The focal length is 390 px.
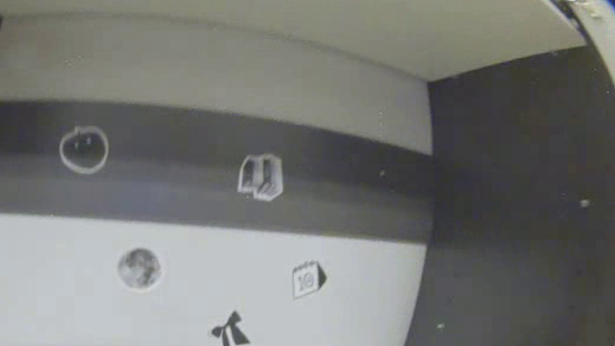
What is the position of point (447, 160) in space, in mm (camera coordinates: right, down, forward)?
(178, -26, 455)

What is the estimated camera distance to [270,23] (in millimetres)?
340

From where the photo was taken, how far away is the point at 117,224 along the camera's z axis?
286mm

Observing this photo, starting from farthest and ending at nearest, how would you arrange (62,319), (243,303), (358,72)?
1. (358,72)
2. (243,303)
3. (62,319)

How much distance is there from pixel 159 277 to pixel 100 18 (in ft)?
0.945

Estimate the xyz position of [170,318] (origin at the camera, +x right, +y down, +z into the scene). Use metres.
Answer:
(-0.115, 0.144, 0.290)

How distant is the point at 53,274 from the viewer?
0.829 ft

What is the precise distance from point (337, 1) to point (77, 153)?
0.886ft

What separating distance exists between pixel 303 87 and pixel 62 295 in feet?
1.086

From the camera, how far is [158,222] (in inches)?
11.89

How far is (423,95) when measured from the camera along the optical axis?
1.553 feet

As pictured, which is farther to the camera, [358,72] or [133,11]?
[358,72]

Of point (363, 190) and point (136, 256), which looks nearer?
point (136, 256)

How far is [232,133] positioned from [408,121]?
0.735 feet

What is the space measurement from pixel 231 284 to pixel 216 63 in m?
0.240

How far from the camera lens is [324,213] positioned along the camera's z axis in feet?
1.232

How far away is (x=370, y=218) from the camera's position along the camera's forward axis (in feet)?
1.317

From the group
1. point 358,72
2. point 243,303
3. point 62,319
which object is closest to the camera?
point 62,319

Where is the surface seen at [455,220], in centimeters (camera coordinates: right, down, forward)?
(18.4, 5.1, 43.4)

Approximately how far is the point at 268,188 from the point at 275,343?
0.167 meters

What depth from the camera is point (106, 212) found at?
28.4 cm

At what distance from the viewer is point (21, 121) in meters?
0.258
